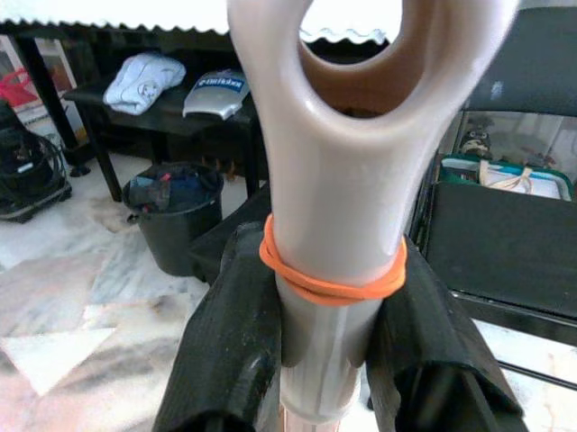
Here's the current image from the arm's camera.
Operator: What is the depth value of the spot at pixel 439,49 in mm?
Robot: 64
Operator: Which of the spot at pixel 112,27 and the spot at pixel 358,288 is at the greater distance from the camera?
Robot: spot at pixel 112,27
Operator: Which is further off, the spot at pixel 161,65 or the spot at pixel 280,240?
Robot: spot at pixel 161,65
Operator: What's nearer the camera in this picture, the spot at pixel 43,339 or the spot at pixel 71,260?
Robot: spot at pixel 43,339
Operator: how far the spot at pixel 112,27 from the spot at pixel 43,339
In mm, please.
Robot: 865
